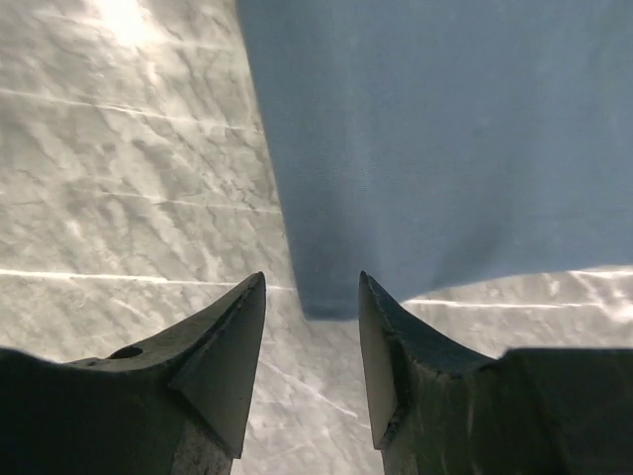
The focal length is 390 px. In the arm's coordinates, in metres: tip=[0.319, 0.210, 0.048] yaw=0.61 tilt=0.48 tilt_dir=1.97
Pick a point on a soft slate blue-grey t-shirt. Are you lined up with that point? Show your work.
Soft slate blue-grey t-shirt: pixel (449, 138)
Where the gripper would land: (305, 243)
Gap right in the picture ≈ 0.063 m
Gap up in the picture ≈ 0.049 m
Picture right, in the arm's axes = (cos(yaw), sin(yaw)) = (cos(0.61), sin(0.61)) = (0.820, 0.573)
Picture up, in the arm's axes = (-sin(yaw), cos(yaw)) = (-0.573, 0.820)
Move = gap right × picture right + gap up × picture up = 0.063 × (0.820, 0.573) + 0.049 × (-0.573, 0.820) = (0.024, 0.076) m
Target = tip + move = (0.319, 0.210) + (0.024, 0.076) = (0.343, 0.286) m
Length of the move = √(0.024² + 0.076²) = 0.080 m
Lined up (within 0.02 m)? 0.080 ≥ 0.02, so no
